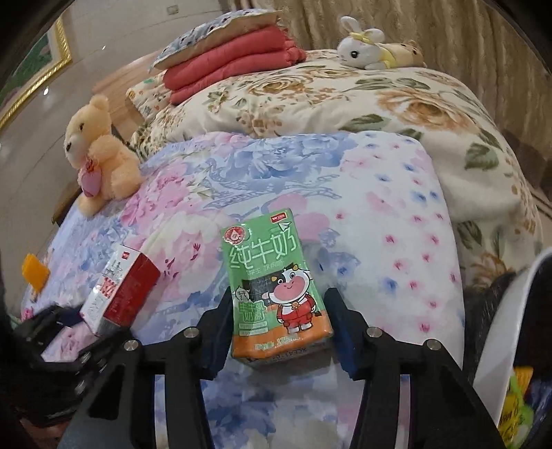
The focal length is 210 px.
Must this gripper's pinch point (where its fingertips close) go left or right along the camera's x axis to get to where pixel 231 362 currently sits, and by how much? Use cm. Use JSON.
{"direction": "left", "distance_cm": 3.1}

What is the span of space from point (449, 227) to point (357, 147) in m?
0.133

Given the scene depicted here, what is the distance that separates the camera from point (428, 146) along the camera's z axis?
22.1cm

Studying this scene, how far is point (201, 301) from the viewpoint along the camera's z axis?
0.140 metres

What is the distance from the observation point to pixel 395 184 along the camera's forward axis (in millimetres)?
166

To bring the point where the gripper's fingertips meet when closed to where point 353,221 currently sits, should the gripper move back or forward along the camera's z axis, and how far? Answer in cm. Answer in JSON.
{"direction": "forward", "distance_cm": 2.4}

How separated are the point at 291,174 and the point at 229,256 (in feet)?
0.404

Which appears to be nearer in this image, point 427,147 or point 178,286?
point 178,286

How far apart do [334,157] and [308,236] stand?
0.107m

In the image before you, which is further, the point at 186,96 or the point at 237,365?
the point at 186,96

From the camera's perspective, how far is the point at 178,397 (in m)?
0.043

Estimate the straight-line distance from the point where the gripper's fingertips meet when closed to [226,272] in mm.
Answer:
48

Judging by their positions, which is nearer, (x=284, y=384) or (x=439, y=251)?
(x=284, y=384)

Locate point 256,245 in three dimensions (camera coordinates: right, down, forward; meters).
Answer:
(-0.014, 0.004, 0.120)

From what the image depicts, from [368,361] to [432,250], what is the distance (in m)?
0.102

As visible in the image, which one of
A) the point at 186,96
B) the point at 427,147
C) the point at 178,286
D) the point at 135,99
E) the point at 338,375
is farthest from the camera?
the point at 135,99

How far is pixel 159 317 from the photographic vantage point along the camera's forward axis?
13.7 centimetres

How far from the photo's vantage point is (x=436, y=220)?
135 mm

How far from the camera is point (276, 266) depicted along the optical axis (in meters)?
0.108

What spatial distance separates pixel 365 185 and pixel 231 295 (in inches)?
5.67

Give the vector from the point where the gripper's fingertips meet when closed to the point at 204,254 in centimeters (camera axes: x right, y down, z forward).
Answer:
(-6.4, -2.2, 3.8)

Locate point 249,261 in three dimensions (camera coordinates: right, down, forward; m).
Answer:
(-0.017, 0.013, 0.114)

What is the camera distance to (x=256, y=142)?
0.272 m

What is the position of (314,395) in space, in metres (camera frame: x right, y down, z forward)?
(0.018, 0.083, 0.088)

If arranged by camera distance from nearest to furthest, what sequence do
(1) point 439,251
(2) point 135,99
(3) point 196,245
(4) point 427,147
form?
(1) point 439,251 → (3) point 196,245 → (4) point 427,147 → (2) point 135,99

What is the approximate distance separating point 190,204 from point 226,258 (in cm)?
13.3

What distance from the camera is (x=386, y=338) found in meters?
0.068
